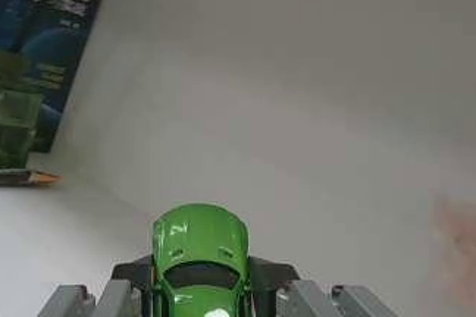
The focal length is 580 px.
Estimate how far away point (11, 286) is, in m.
0.360
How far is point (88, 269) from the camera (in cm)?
41.7
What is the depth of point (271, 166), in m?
0.486
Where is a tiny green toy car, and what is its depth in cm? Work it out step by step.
Location: (199, 239)
Edges: (153, 265), (247, 265)
Apparent span = 247 - 153 = 94 px
True span ≈ 3.3 cm
Depth = focal length * true span / apparent span = 580 * 3.3 / 94 = 20.4 cm
